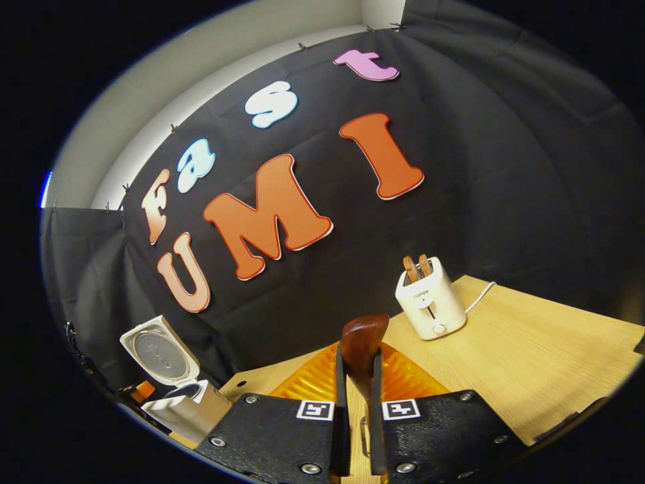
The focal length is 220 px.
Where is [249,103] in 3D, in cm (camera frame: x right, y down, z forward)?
(-31.9, -62.0, 65.7)

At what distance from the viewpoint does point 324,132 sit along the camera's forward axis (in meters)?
0.603

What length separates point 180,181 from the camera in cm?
78.9

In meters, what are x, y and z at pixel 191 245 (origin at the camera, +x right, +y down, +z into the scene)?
(-0.531, 0.012, 0.756)

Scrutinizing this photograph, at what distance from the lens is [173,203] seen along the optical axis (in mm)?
795

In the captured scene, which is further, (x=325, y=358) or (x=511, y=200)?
(x=511, y=200)

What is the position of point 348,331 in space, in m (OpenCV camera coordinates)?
(0.013, 0.055, 0.108)

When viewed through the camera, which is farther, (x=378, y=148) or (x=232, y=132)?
(x=232, y=132)

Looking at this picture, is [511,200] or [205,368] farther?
[205,368]

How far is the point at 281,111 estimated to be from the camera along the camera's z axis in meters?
0.622

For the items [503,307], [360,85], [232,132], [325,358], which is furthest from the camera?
[232,132]

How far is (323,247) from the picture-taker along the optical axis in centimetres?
65.8

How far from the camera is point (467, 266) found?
0.621 m

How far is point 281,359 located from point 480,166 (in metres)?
1.104

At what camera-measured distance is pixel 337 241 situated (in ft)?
2.136

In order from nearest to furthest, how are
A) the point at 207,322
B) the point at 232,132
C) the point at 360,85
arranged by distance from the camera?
1. the point at 360,85
2. the point at 232,132
3. the point at 207,322

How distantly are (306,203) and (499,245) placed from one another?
0.643m

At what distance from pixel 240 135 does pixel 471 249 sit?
3.100ft

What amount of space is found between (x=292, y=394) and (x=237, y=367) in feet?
3.643

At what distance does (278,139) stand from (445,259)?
71.5 cm

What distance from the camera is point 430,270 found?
20.61 inches

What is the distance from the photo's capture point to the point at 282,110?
0.621 m

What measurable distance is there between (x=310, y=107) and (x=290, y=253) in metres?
0.558
